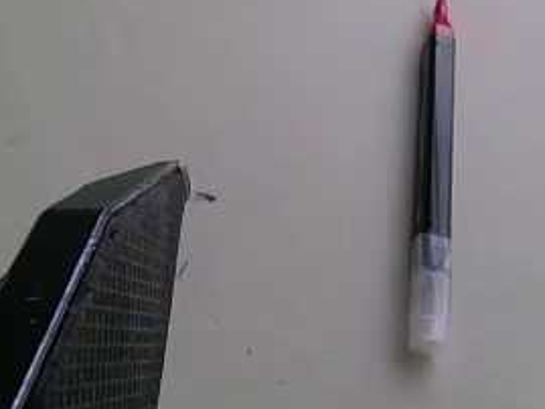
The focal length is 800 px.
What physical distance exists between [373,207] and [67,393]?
0.17m

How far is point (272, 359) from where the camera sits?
200 mm

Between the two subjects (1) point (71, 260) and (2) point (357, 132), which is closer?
(1) point (71, 260)

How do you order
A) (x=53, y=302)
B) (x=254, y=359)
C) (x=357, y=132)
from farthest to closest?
1. (x=357, y=132)
2. (x=254, y=359)
3. (x=53, y=302)

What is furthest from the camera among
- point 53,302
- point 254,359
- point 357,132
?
point 357,132

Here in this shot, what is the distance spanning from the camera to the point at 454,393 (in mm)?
206

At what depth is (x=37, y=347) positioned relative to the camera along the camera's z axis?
0.206ft

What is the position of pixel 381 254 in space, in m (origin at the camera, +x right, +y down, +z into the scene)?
(0.031, 0.014, 0.225)

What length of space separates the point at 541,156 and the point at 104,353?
21.3 cm

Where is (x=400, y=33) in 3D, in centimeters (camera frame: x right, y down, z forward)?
(4.5, -6.1, 27.8)

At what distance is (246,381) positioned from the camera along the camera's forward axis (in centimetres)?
19.5

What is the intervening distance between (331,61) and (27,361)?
8.30 inches

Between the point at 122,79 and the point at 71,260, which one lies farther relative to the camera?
the point at 122,79

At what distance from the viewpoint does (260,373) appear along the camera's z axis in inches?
7.76

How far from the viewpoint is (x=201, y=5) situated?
0.857 feet

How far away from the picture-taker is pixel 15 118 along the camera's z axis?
0.22m

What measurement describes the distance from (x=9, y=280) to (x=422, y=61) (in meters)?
0.22

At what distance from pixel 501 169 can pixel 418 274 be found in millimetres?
51

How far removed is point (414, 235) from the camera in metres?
0.23

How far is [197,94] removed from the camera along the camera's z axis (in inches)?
9.43

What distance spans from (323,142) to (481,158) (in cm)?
5.2

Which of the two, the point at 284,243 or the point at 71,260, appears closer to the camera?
the point at 71,260

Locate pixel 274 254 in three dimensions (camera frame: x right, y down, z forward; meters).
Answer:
(0.001, 0.013, 0.216)
